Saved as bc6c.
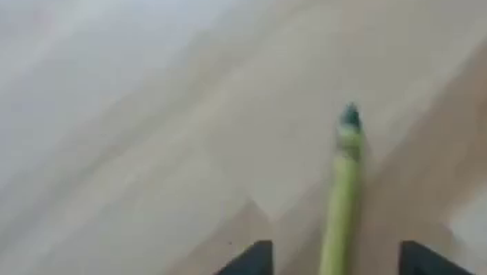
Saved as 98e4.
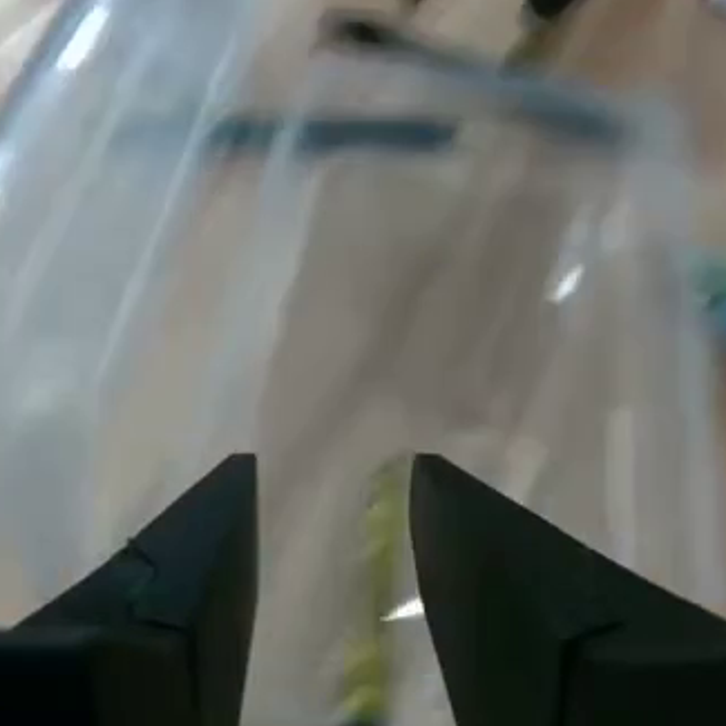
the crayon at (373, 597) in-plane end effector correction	1.5 cm to the right / 6.8 cm down
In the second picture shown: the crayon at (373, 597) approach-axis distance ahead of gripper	6.4 cm
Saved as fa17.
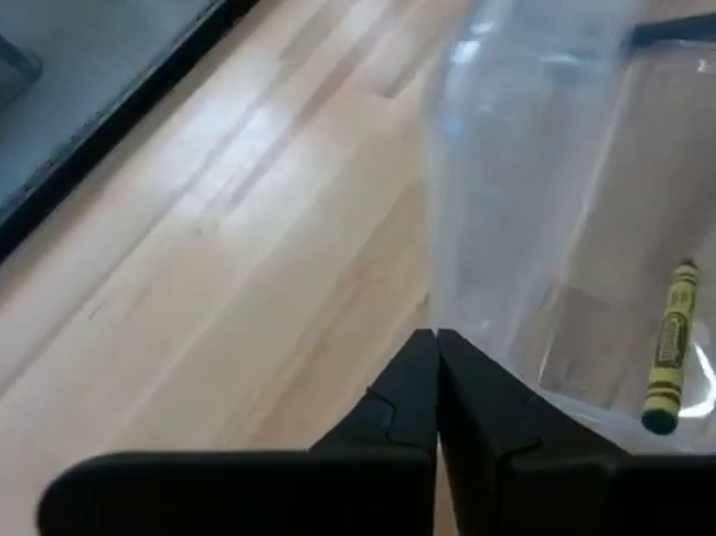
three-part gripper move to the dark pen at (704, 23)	14.6 cm to the right / 8.9 cm up / 18.0 cm forward
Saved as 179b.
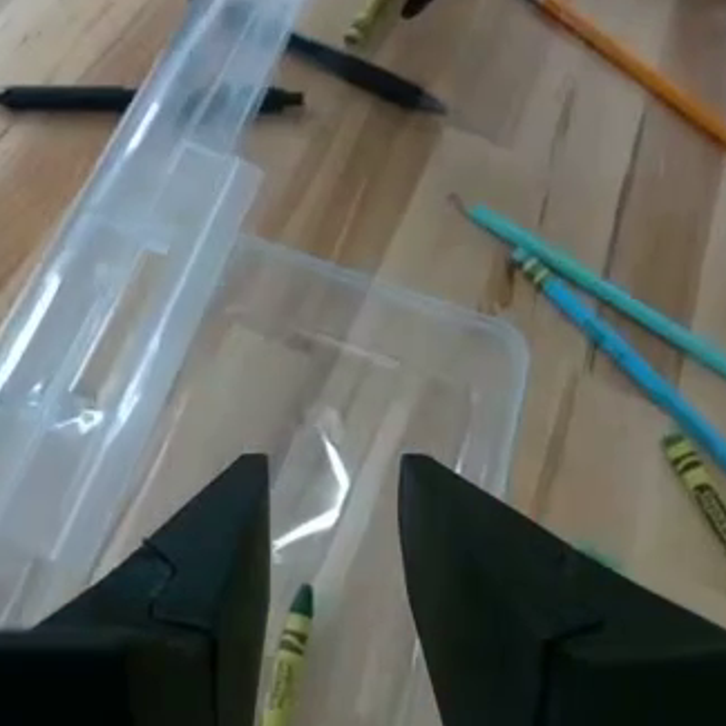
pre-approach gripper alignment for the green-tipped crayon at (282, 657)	0.9 cm to the left / 11.6 cm down
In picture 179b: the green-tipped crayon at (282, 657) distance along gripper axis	9.5 cm
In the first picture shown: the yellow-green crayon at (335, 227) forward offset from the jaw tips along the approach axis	5.5 cm
